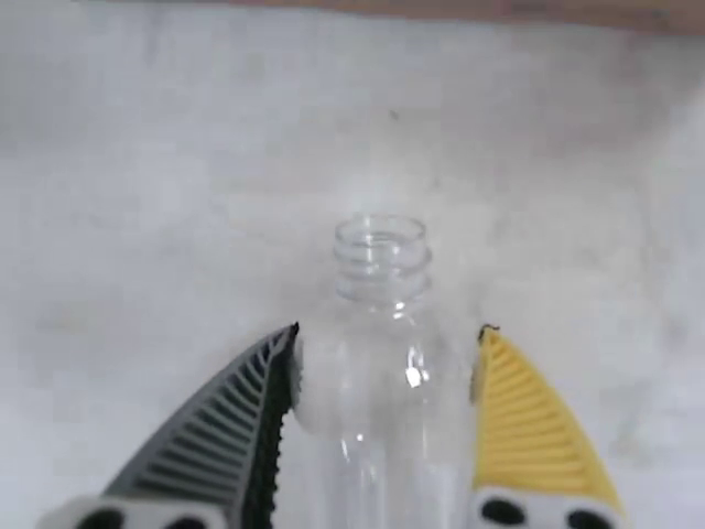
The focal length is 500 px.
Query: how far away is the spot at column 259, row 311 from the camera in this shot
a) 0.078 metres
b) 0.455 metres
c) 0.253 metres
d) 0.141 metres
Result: d) 0.141 metres
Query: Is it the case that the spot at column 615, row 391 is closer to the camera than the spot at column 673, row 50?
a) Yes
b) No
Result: b) No
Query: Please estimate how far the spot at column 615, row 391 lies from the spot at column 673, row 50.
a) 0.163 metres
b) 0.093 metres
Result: b) 0.093 metres
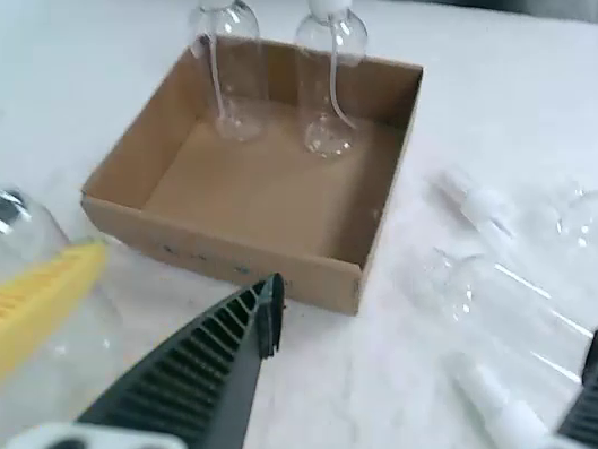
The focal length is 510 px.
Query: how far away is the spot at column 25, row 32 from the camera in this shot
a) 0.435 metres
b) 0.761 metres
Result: a) 0.435 metres
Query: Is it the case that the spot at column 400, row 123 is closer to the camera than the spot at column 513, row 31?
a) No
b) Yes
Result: b) Yes
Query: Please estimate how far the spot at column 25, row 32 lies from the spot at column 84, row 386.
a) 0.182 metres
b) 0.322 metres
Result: b) 0.322 metres
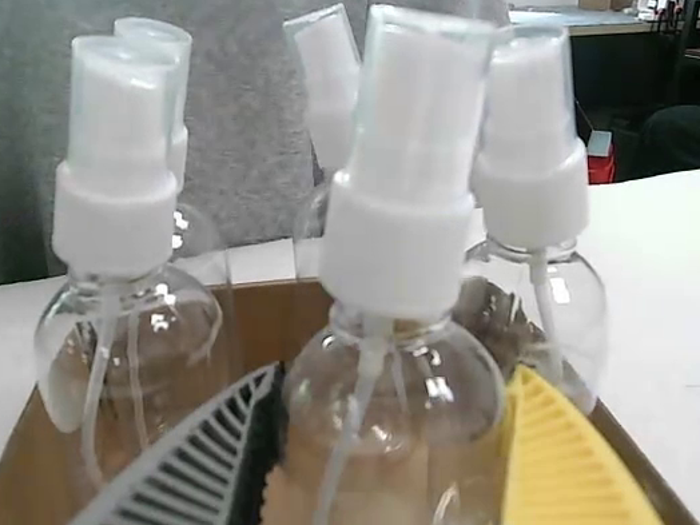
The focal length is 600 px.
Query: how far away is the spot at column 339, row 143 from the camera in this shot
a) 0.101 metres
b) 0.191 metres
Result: b) 0.191 metres
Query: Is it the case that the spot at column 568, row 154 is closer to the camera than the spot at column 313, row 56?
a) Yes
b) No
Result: a) Yes
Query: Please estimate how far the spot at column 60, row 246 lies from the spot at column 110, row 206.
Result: 0.015 metres
